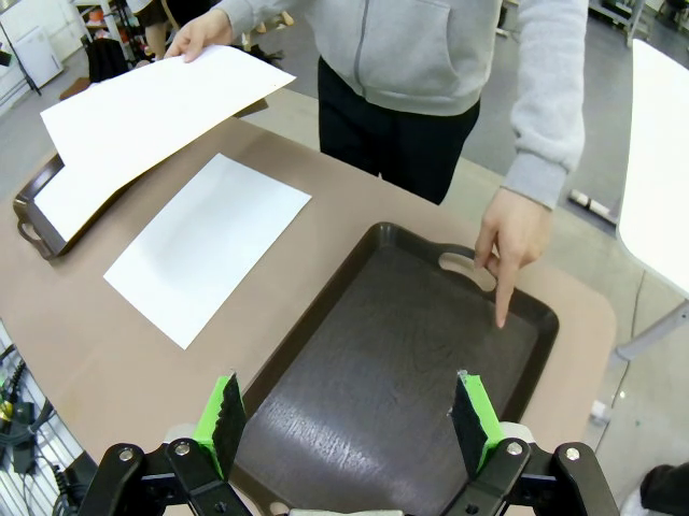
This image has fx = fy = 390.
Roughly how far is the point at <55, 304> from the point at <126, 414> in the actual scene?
Approximately 24.9 centimeters.

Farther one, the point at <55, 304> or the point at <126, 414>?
the point at <55, 304>

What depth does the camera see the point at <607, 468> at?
Estimated at 110.1 centimeters.

